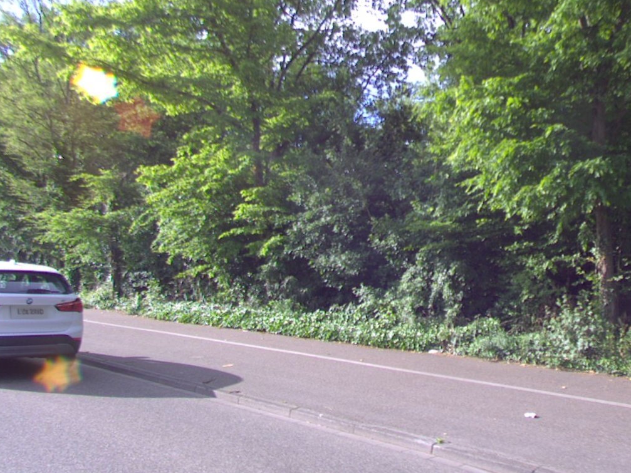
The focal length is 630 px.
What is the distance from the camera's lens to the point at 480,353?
32.8 feet

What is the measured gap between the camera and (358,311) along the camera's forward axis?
1463 cm

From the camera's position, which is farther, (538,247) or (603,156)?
(538,247)

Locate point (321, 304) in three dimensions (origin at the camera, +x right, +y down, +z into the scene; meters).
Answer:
(0.19, 1.62, 15.49)

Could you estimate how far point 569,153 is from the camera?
26.8ft

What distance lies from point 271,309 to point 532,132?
23.1ft

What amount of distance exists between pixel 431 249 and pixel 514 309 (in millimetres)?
2272

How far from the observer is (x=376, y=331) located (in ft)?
39.1

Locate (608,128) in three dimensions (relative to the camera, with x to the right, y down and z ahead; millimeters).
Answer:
(4903, -1771, 9928)

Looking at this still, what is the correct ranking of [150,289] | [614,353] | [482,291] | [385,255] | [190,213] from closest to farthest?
[614,353]
[482,291]
[385,255]
[190,213]
[150,289]

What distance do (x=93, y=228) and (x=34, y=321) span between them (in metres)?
14.5

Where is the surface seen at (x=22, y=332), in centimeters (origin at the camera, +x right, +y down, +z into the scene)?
(-334, 108, 780)

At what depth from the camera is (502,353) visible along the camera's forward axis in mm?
9480

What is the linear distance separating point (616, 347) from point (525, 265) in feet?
9.05

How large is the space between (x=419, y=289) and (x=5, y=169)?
72.1 ft

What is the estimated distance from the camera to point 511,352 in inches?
378

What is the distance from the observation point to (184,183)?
752 inches

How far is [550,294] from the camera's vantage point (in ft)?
34.6

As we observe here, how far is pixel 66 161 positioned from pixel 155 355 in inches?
623

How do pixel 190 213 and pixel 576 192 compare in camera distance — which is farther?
pixel 190 213

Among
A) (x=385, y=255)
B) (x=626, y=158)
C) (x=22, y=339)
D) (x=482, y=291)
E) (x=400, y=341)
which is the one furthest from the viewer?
(x=385, y=255)

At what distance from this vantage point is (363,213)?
13372 mm

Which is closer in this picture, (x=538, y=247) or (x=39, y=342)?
(x=39, y=342)
